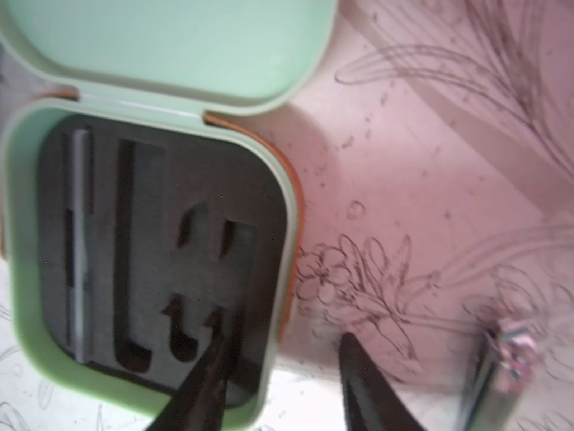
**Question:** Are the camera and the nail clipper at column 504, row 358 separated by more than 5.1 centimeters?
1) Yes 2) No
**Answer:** 1

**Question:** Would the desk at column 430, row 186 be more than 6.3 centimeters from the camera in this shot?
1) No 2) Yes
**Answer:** 2

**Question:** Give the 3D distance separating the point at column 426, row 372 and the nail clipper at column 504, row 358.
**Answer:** 2.6 centimeters

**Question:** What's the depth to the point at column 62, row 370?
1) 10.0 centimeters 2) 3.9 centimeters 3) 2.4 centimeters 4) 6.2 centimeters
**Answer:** 1

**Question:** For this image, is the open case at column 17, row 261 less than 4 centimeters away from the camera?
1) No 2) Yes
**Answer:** 1

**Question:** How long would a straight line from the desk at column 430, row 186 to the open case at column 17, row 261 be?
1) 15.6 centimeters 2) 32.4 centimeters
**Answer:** 1

